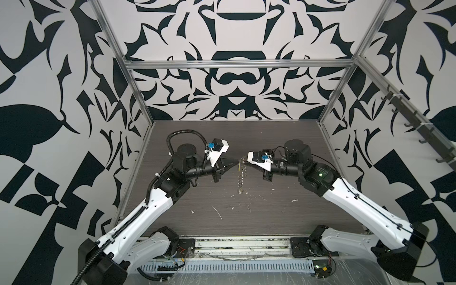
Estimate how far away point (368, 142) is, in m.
0.863
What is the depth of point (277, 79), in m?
1.041
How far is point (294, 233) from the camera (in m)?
0.799
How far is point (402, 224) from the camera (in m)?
0.413
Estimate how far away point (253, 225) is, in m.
0.824
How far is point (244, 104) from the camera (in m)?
1.171
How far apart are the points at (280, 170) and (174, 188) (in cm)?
32.7
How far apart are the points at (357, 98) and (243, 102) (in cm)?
61.7
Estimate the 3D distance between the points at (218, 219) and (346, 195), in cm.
56.3
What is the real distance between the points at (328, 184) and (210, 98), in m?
0.852
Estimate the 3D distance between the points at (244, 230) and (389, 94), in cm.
81.6
